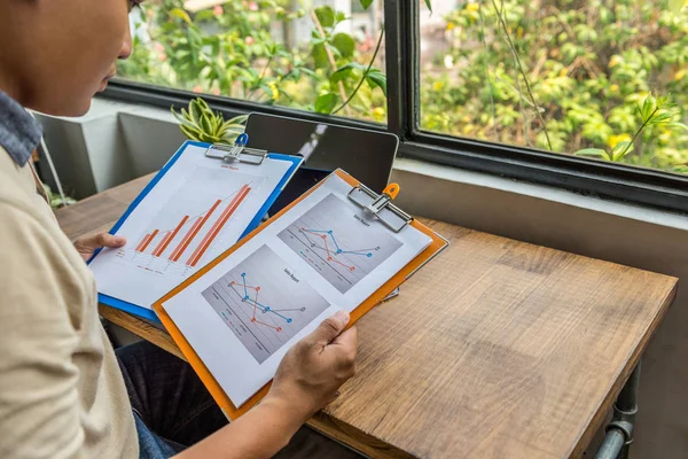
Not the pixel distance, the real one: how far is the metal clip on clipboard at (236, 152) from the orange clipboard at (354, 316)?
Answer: 34 cm
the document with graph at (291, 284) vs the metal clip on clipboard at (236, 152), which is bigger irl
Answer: the document with graph
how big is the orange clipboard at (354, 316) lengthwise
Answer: 30 cm
